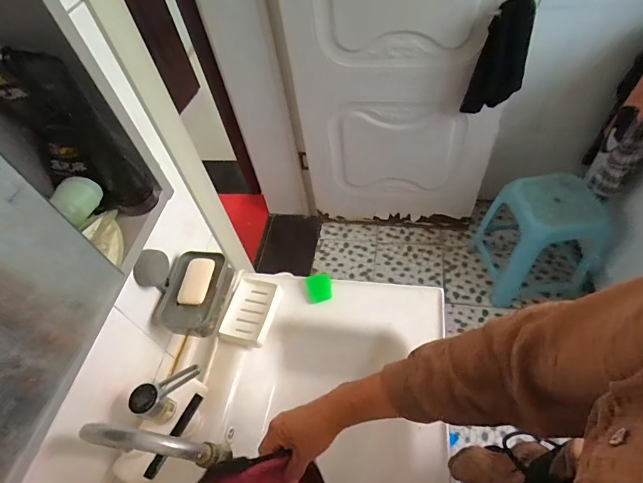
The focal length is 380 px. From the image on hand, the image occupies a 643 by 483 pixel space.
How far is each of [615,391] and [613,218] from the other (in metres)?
1.247

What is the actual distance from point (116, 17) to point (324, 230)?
1.405 meters

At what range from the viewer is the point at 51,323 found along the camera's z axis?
0.917 ft

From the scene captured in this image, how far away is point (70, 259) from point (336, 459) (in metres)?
0.559

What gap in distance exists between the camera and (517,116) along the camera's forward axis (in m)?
1.339

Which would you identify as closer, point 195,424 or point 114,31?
point 114,31

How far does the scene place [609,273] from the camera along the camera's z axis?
1369mm

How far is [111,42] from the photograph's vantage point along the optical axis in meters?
0.496

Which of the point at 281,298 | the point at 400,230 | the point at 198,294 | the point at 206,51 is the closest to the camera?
the point at 198,294

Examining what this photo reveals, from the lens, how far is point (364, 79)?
4.219 feet

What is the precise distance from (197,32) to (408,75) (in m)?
0.873

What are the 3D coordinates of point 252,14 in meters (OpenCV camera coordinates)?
(-0.241, -0.792, 1.319)

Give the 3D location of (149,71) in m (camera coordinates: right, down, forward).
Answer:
(-0.259, -0.255, 0.570)

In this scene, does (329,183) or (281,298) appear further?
(329,183)

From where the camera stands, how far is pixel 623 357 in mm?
284

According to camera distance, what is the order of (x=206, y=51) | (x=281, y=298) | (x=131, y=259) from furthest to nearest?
(x=206, y=51)
(x=281, y=298)
(x=131, y=259)

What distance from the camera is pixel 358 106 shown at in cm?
136.2

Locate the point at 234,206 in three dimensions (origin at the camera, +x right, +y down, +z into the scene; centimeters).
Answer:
(-45.6, -18.3, 198.9)

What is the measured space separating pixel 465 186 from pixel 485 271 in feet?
1.229

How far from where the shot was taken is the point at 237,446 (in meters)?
0.701

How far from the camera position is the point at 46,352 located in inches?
10.97

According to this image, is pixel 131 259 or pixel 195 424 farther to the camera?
pixel 195 424

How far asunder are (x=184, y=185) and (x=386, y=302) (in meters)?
0.430
